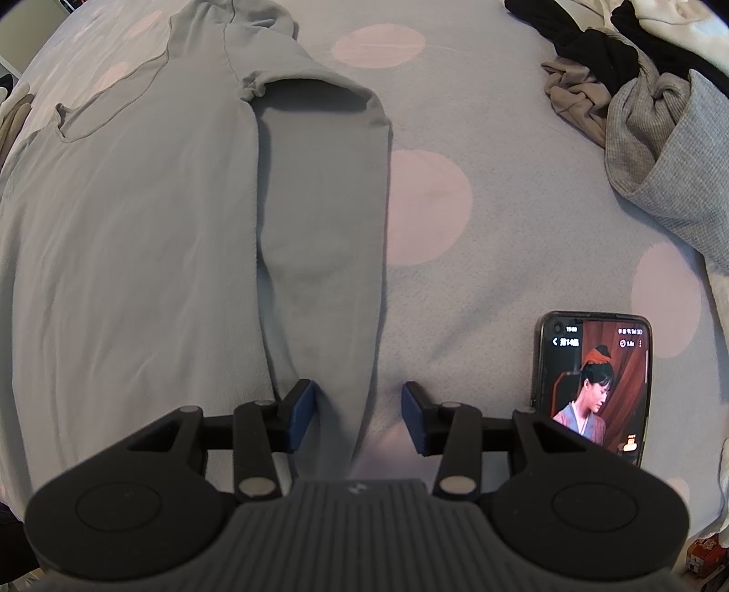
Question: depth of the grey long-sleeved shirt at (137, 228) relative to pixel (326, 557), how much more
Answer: around 15.0cm

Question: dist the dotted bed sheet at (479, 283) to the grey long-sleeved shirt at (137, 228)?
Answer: around 21.6cm

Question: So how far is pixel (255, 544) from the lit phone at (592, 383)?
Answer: around 15.8cm

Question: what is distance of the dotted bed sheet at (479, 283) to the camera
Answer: around 15.7cm

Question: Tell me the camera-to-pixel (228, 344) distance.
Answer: around 16.6cm

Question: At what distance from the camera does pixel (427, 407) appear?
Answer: around 10.0cm

